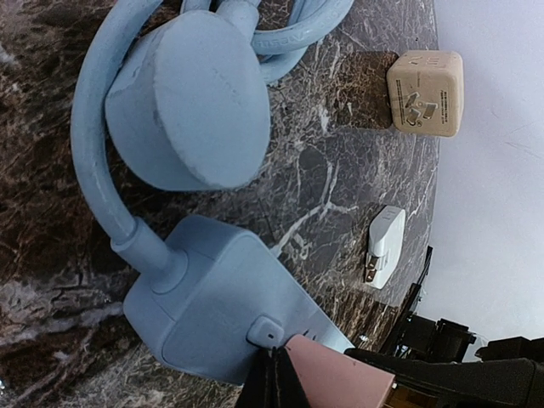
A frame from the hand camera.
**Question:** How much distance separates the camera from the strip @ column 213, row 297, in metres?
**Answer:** 0.071 metres.

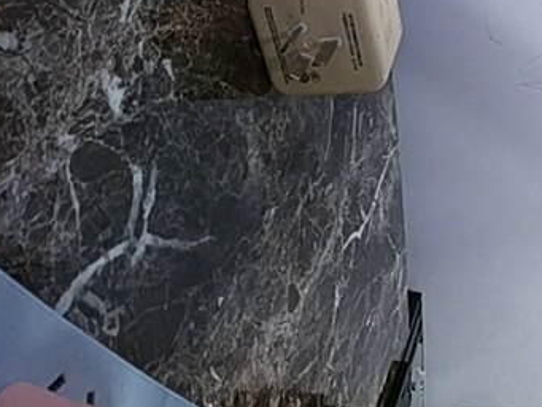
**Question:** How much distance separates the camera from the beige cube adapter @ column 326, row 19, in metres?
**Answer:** 0.221 metres.

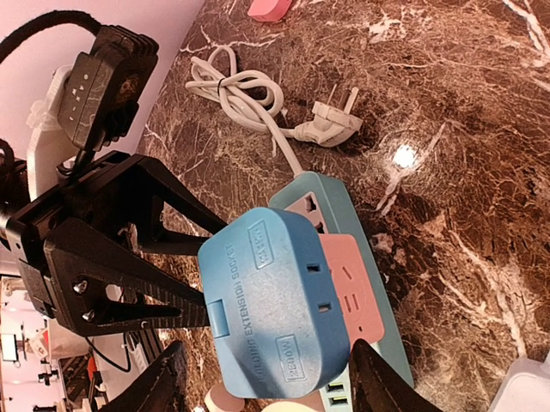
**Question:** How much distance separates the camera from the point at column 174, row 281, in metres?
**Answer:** 0.122 metres.

